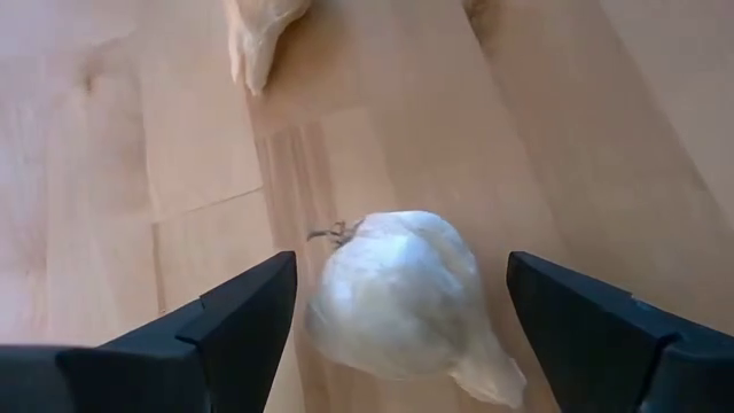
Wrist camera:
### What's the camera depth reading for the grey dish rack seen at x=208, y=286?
grey dish rack not visible

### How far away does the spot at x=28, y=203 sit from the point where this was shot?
~0.155m

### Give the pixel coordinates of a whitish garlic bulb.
x=395, y=304

